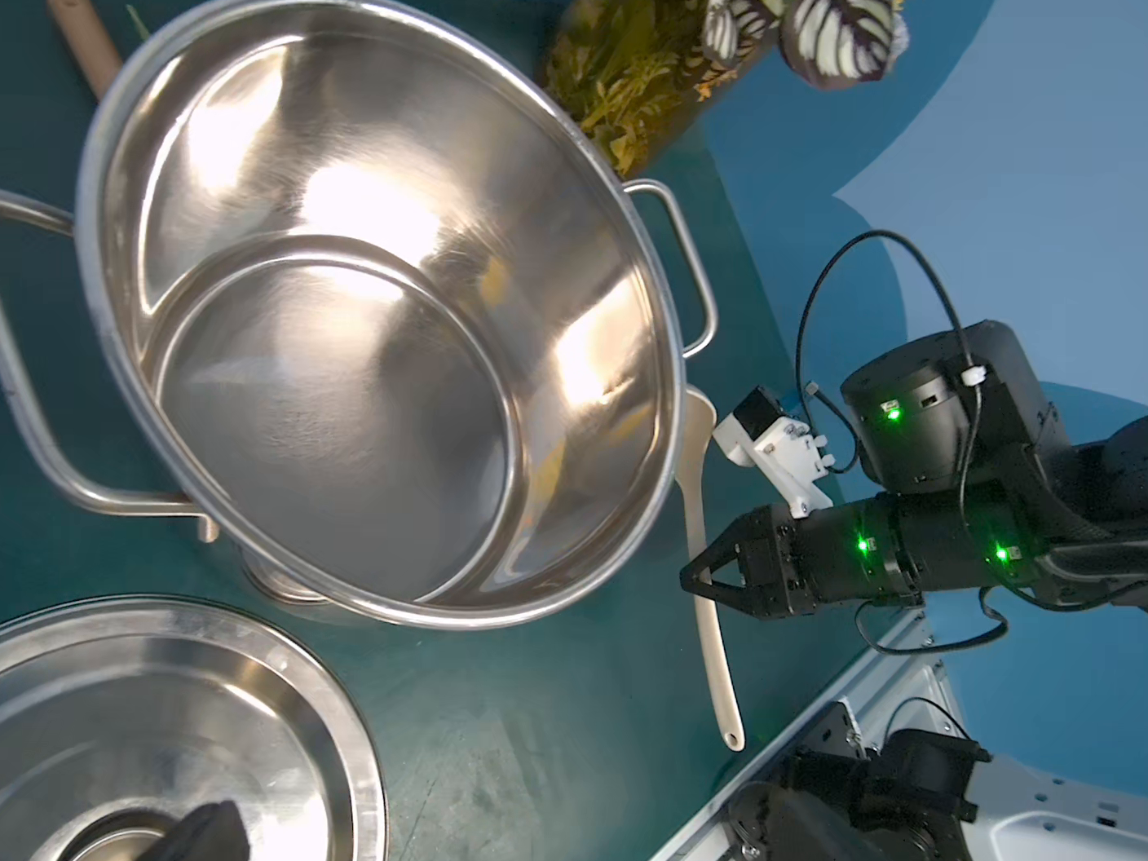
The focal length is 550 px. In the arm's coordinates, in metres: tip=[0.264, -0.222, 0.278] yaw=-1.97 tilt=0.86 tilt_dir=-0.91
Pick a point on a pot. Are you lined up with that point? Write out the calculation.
Pot: pixel (328, 134)
Where the gripper would land if it went straight down: (290, 676)
Error right in the picture ≈ -0.018 m (measured parallel to the ground, though from here the point appears right of the landing spot)
Error up in the picture ≈ 0.254 m
Picture right, in the arm's axes = (cos(yaw), sin(yaw)) = (cos(-1.97), sin(-1.97)) = (-0.389, -0.921)
Picture up, in the arm's axes = (-sin(yaw), cos(yaw)) = (0.921, -0.389)
Move = error right × picture right + error up × picture up = -0.018 × (-0.389, -0.921) + 0.254 × (0.921, -0.389) = (0.241, -0.082) m
Target = tip + move = (0.264, -0.222) + (0.241, -0.082) = (0.505, -0.304) m
Distance to move = √(0.241² + (-0.082)²) = 0.255 m
Lined up (within 0.02 m)? 0.255 ≥ 0.02, so no
